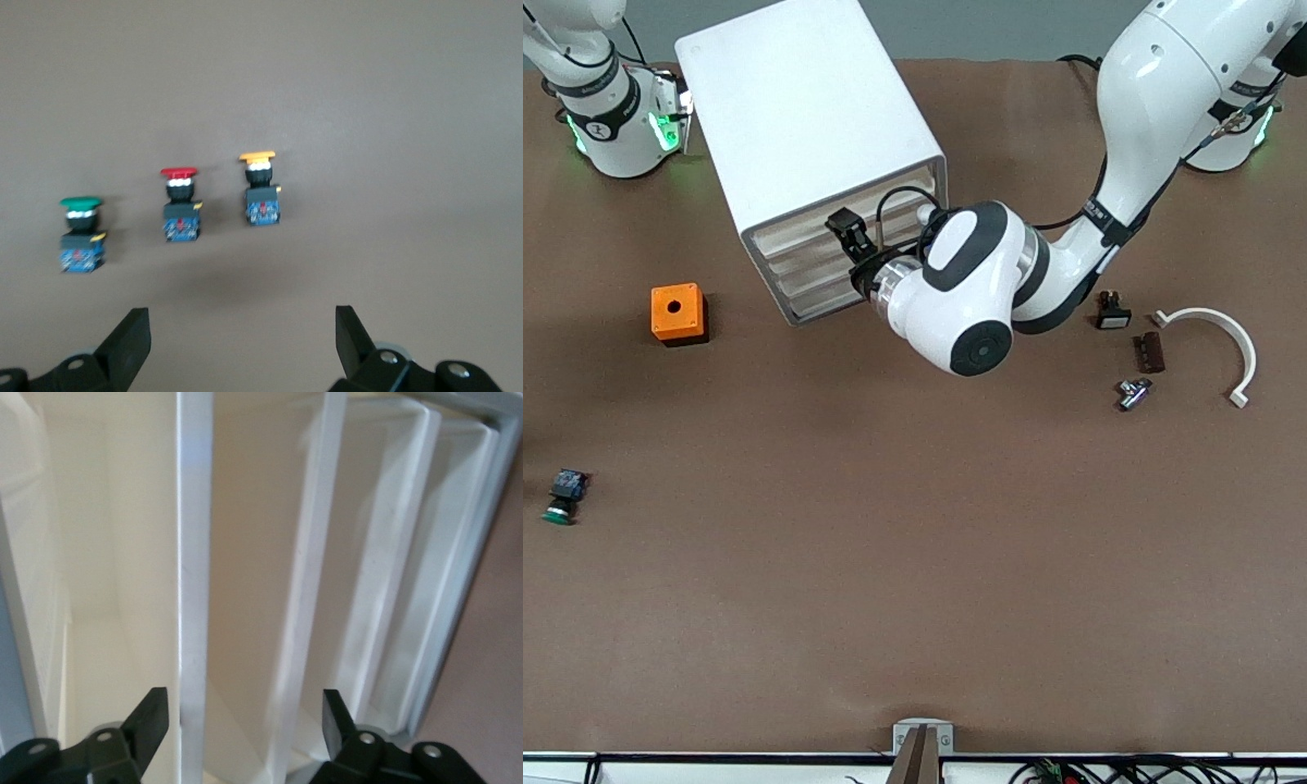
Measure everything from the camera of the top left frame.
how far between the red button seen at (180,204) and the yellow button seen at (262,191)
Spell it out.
Nine centimetres.
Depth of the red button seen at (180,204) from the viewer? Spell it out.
Thirty-four centimetres.
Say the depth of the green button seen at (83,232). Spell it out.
Thirty-four centimetres.
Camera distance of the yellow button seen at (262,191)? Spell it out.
Thirty-four centimetres.
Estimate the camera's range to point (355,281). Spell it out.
Thirty-eight centimetres.
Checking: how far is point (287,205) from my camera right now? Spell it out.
Thirty-seven centimetres.
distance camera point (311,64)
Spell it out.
Thirty-six centimetres.
